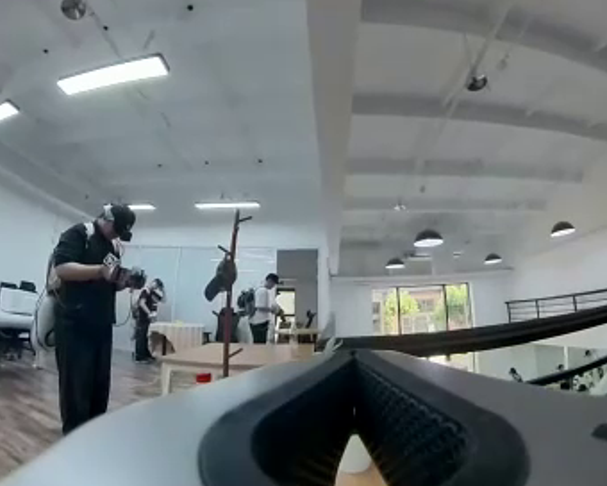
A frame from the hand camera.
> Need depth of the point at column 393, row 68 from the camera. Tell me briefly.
Around 2.47 m.
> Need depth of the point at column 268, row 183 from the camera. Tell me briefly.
Around 5.22 m.
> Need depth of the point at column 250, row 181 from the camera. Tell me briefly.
Around 5.13 m.
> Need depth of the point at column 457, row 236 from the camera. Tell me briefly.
Around 5.84 m.
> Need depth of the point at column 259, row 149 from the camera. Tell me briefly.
Around 4.10 m.
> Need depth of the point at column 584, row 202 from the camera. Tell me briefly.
Around 3.87 m.
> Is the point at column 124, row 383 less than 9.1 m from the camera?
Yes
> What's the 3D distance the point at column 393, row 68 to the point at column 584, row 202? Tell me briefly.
Just about 5.37 m.
